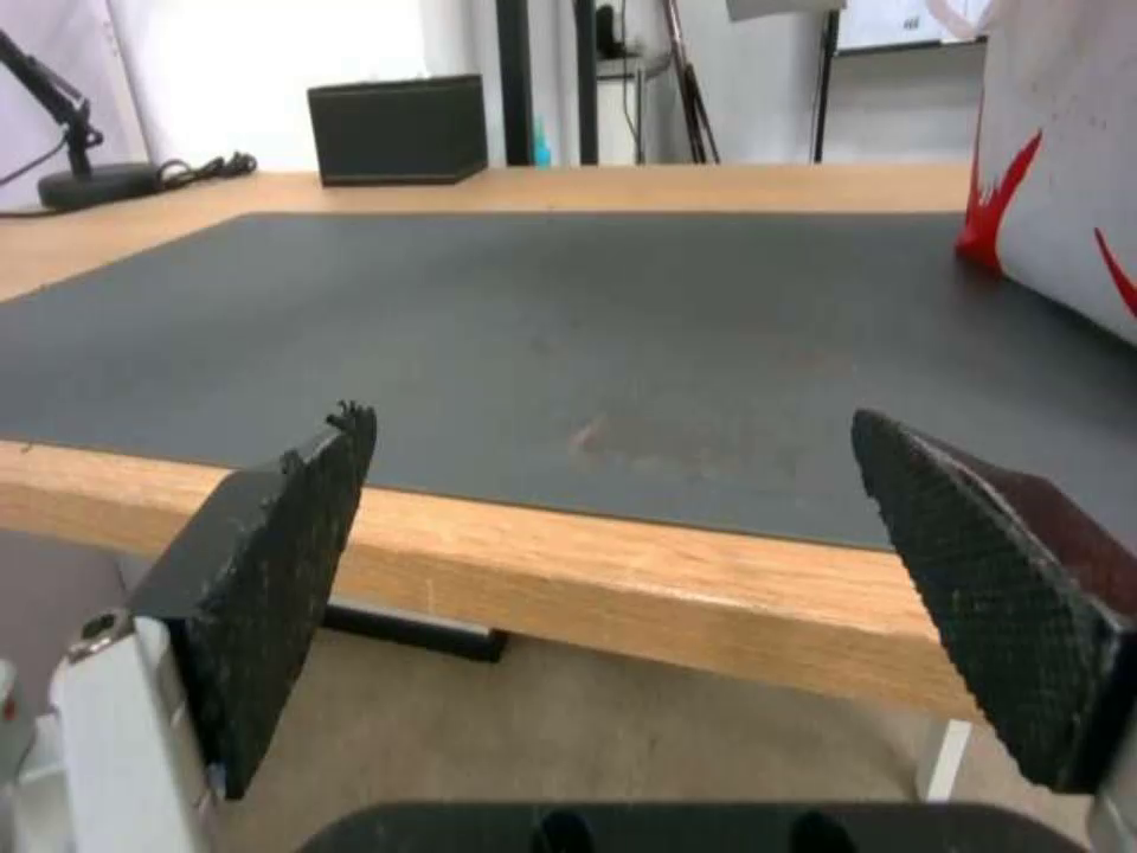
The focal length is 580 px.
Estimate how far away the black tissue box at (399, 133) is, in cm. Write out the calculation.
True size ≈ 22.2 cm
Opposite edges: (316, 140), (485, 127)
Size in the image = √((485 − 316)² + (140 − 127)²) = 169 px
Depth = focal length × true size ÷ size in the image = 580 × 22.2 ÷ 169 = 76.2 cm
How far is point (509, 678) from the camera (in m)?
1.210
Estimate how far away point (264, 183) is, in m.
0.847
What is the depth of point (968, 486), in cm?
9.6
